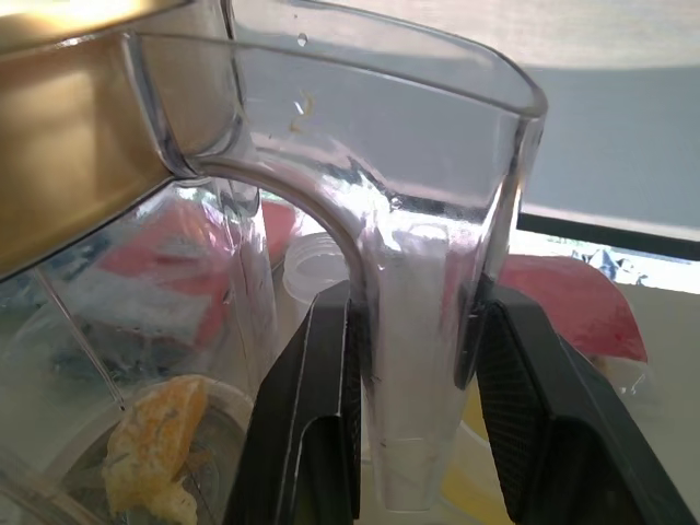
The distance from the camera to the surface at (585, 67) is 49.5 cm.
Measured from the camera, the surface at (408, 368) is 8.3 cm away.
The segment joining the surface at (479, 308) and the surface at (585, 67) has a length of 54.2 cm.
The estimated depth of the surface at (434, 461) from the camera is 10.6 cm.
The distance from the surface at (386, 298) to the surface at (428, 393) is 2.4 cm.
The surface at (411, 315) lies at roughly 7.8 cm from the camera.
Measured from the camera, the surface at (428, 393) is 8.8 cm away.
